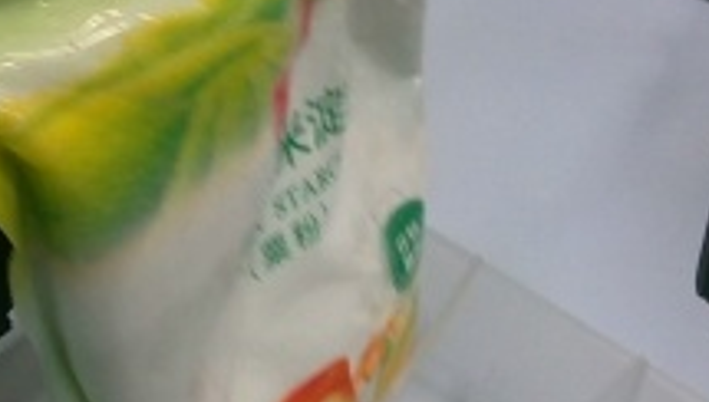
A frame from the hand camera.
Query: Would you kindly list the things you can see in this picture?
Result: I can see a printed plastic bag, a plain pale surface, a light grey surface with lines, and dark shapes at the edges.
Query: Could you check which is nearer to the camera, the surface at (275, 337) or the surface at (209, 380)? Tell me briefly.
Result: That's the surface at (209, 380).
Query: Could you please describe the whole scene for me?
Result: A shiny plastic bag, mostly white with green and yellow artwork and green printed text, fills the left side of the view. Behind it on the right are a plain pale surface and a light grey surface with faint lines. The picture is somewhat blurry, and small dark shapes show at the left and right edges.
Query: So how far away from us is the surface at (21, 28) in this picture? [inches] Tell me briefly.
Result: 2.4 inches, roughly.
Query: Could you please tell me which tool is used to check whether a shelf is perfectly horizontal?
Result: A spirit level
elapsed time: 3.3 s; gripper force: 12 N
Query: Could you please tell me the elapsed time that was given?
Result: 3.3 s
Query: Please tell me whether the surface at (697, 182) or the surface at (463, 380) is farther from the camera. Tell me briefly.
Result: I'd go with the surface at (697, 182).
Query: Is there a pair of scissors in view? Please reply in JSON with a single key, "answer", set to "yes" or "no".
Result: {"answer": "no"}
Query: farther from camera: the surface at (473, 93) or the pouch at (206, 146)? Tell me briefly.
Result: The surface at (473, 93) is deeper.
